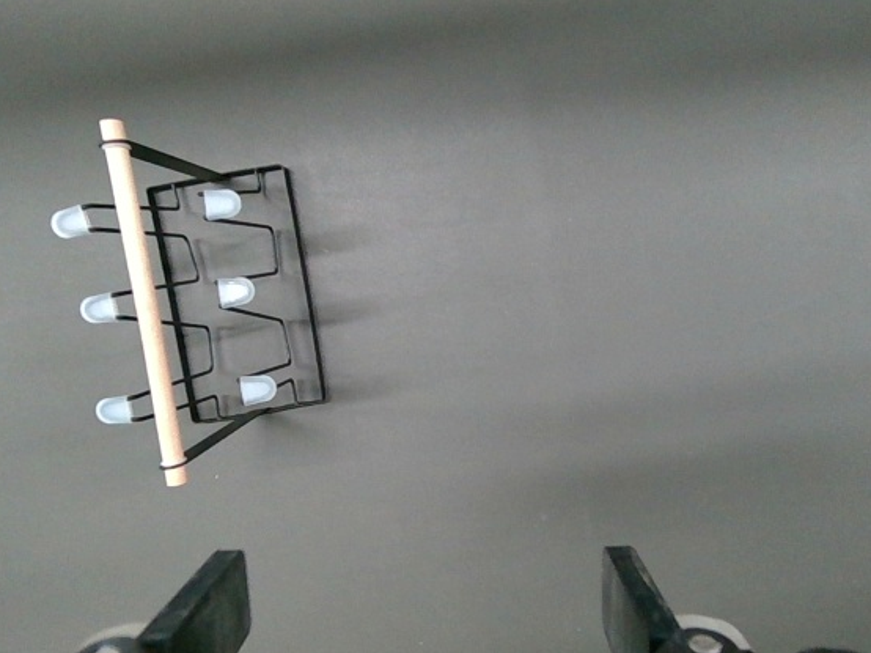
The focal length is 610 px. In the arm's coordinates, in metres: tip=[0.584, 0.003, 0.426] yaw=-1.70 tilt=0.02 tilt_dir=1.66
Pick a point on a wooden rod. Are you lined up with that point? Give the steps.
Wooden rod: pixel (112, 129)
Spot straight below the gripper: (465, 381)
Offset right in the picture ≈ -0.214 m
Offset up in the picture ≈ 0.190 m
Picture right, in the arm's axes = (cos(yaw), sin(yaw)) = (cos(-1.70), sin(-1.70)) = (-0.129, -0.992)
Picture up, in the arm's axes = (-sin(yaw), cos(yaw)) = (0.992, -0.129)
Move = offset right * picture right + offset up * picture up = -0.214 * (-0.129, -0.992) + 0.190 * (0.992, -0.129) = (0.216, 0.188) m
New position = tip + move = (0.584, 0.003) + (0.216, 0.188) = (0.800, 0.191) m
Length of the move = sqrt(0.216^2 + 0.188^2) = 0.286 m
Lined up (within 0.02 m)? 0.286 >= 0.02, so no
